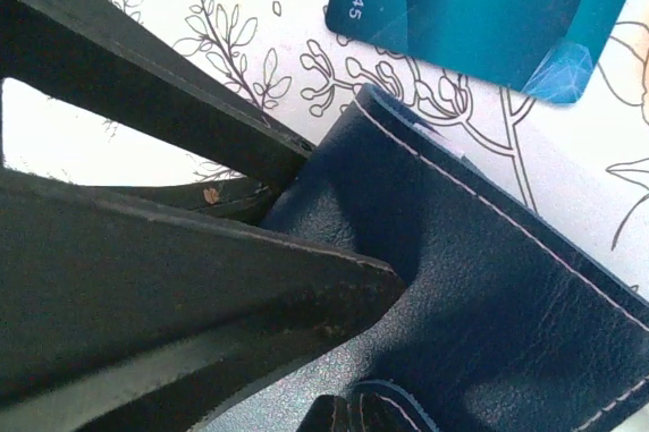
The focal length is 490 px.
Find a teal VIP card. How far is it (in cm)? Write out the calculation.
Position in the image: (512, 27)
Endpoints: (352, 37), (607, 37)
Apparent span = 607 − 352 = 255 px
Physical span ≈ 4.8 cm
Depth = focal length × physical span ÷ apparent span = 490 × 4.8 ÷ 255 = 9.2 cm
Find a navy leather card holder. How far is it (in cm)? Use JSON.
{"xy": [519, 352], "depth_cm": 8.6}
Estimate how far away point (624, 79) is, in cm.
8.5
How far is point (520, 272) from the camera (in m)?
0.083
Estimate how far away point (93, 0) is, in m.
0.068
